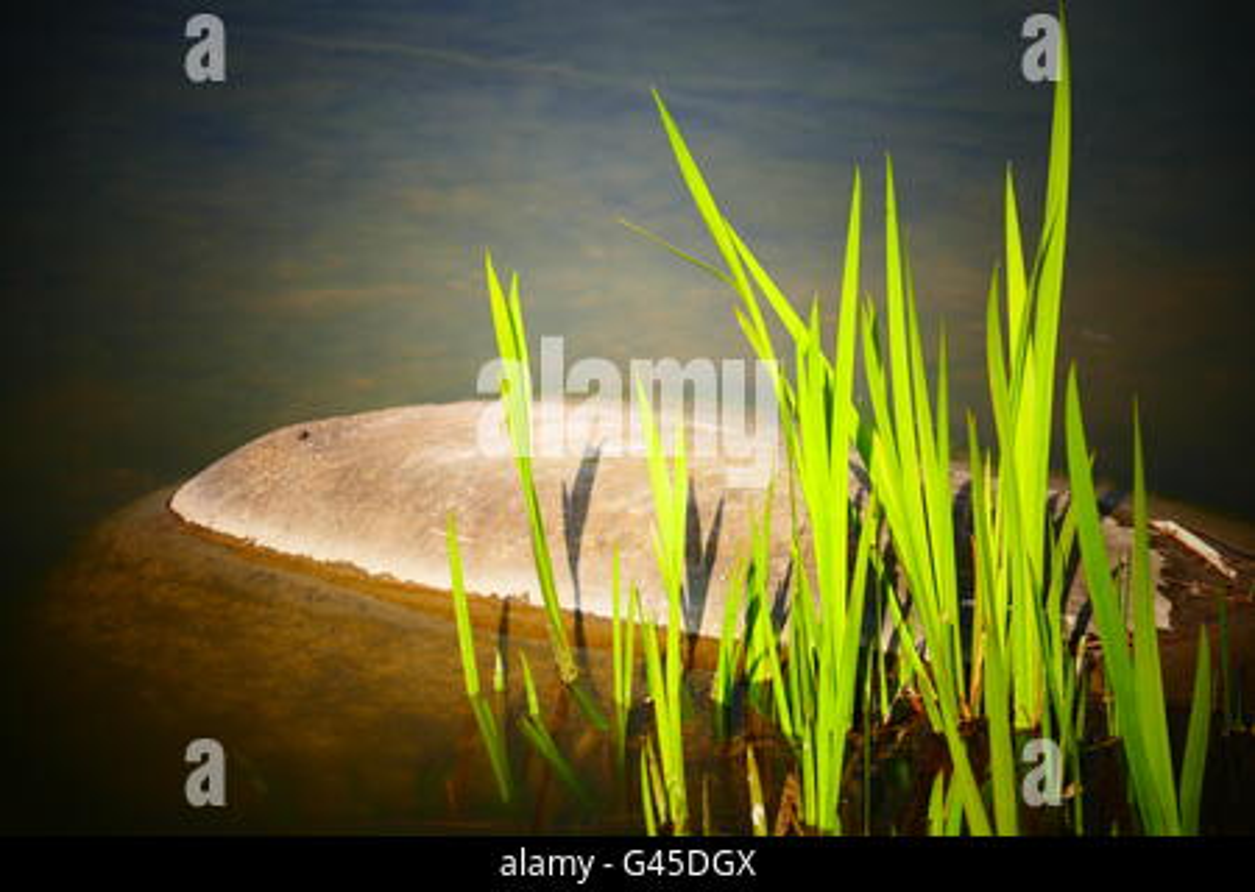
**Distance of the submerged rock at [472, 478] from the lens?**
Roughly 1.38 m

